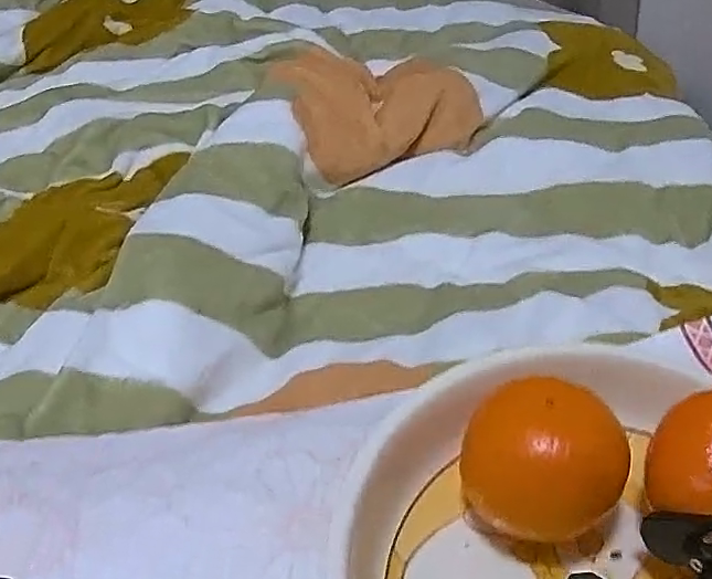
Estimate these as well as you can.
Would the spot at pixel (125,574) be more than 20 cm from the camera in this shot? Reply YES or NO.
YES.

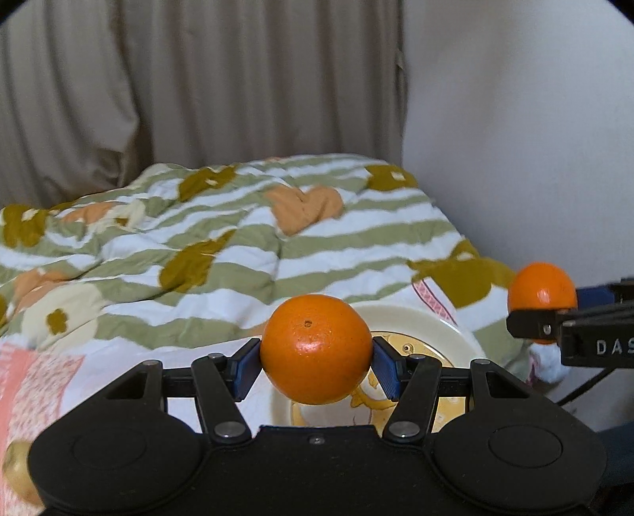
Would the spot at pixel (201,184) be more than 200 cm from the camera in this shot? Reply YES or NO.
NO.

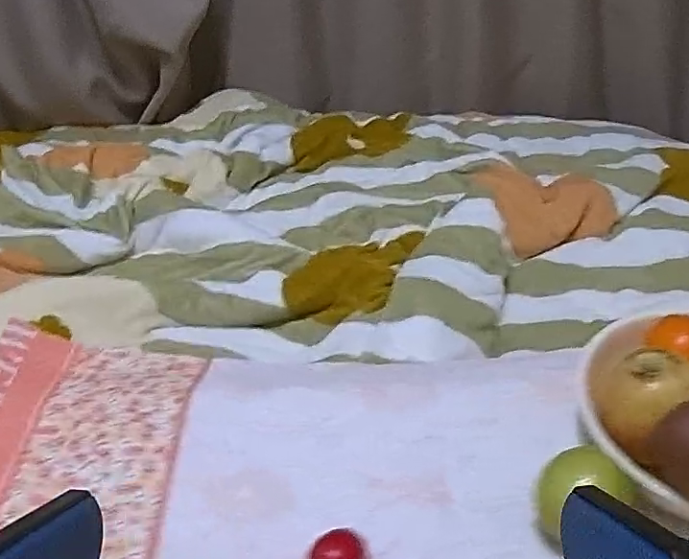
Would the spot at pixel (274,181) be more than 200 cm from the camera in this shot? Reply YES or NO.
NO.

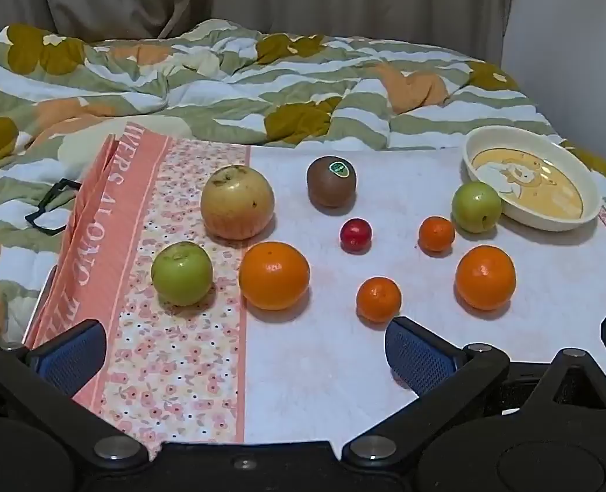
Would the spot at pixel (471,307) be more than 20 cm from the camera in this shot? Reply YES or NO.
YES.

